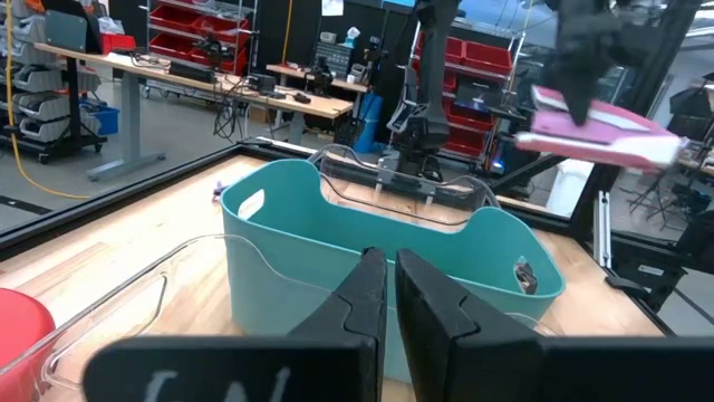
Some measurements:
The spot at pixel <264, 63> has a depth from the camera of 463.8 cm.
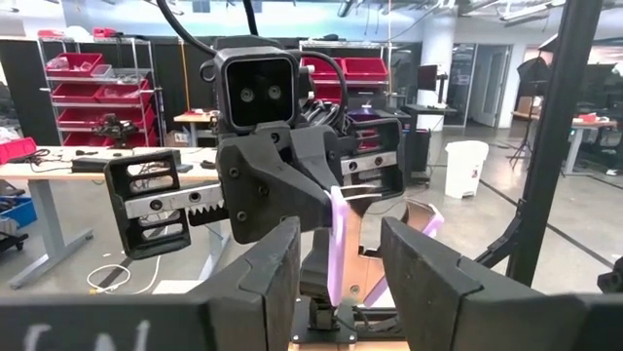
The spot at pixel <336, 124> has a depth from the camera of 20.8 cm.
